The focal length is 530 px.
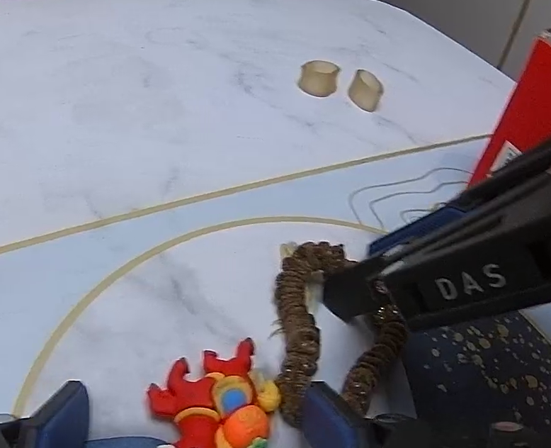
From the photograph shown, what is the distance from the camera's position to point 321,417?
0.425 ft

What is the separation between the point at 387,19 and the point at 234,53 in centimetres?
25.6

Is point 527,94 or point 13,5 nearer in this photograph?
point 527,94

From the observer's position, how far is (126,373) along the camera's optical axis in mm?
171

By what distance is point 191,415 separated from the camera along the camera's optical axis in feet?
0.502

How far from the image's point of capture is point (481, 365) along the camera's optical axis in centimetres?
21.5

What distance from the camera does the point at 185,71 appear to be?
0.343m

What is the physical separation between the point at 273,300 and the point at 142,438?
0.080m

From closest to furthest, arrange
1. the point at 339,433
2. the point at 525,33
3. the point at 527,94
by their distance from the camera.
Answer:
the point at 339,433, the point at 527,94, the point at 525,33

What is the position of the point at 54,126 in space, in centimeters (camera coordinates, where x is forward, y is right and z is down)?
(26.5, -11.7, -5.4)

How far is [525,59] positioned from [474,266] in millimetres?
2144

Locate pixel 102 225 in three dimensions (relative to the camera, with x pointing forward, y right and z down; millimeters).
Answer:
(219, -74, 0)

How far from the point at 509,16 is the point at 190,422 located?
2207 millimetres

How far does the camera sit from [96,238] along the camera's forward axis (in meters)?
0.214

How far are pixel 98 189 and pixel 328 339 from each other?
0.124 metres

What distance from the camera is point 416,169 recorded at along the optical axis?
0.321 m

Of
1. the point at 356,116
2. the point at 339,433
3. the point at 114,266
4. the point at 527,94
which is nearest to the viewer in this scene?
the point at 339,433

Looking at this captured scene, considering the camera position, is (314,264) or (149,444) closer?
(149,444)

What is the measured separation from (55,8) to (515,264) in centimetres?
40.5

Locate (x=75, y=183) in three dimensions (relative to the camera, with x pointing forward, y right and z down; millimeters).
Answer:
(236, -93, -20)

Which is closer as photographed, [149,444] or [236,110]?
[149,444]

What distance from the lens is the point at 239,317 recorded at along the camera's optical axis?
0.202 meters

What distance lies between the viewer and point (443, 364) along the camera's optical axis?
209 millimetres
